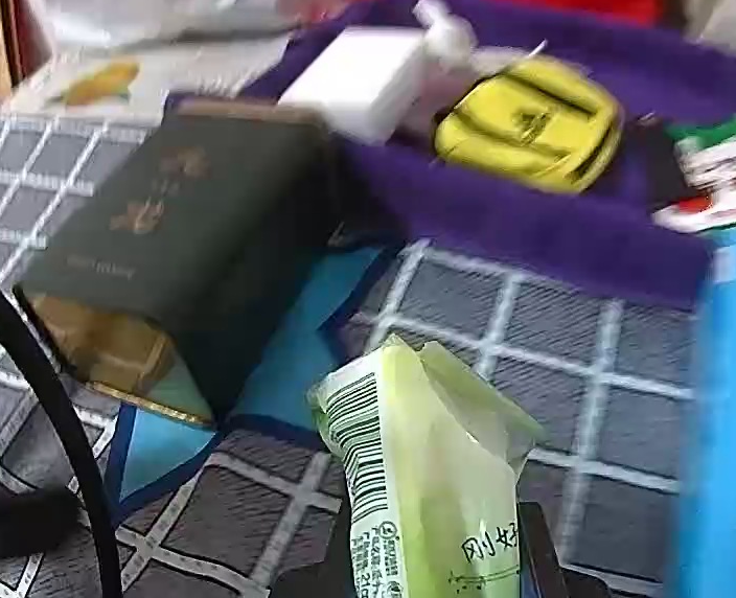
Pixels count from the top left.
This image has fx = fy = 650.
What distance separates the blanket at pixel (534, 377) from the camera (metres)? 0.229 m
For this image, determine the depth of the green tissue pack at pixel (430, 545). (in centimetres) 9.4 cm
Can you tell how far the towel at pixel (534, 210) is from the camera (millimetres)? 243 mm
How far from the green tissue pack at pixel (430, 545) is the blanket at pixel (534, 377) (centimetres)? 14.5 cm
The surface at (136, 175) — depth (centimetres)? 23.7 cm
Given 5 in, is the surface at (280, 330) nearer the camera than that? no
